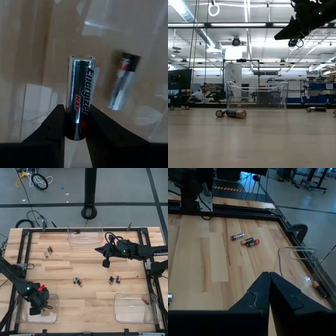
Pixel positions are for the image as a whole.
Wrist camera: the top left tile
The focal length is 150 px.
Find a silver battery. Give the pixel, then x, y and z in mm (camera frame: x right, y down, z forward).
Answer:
[81,91], at (-1, 4, 80)

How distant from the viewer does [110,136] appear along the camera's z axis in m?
0.064

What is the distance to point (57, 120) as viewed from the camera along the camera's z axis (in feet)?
0.249

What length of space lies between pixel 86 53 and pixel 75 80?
6.0 cm

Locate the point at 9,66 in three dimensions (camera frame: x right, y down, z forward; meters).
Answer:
(-0.061, -0.014, 0.116)

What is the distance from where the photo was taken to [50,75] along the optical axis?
129mm

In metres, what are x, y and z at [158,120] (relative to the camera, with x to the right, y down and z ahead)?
(0.087, 0.043, 0.193)

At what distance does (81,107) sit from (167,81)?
0.128 meters

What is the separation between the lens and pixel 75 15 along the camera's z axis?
11.8 centimetres

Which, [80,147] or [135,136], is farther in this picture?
[80,147]

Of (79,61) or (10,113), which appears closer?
(79,61)

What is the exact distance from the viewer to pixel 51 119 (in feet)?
0.252

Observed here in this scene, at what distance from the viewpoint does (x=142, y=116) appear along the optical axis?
0.183 m

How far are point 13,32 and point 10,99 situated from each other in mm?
58

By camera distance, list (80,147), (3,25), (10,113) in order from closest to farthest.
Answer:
(3,25), (10,113), (80,147)

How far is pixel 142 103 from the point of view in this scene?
175mm

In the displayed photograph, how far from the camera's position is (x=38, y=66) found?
123 mm

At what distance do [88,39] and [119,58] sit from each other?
0.115 ft
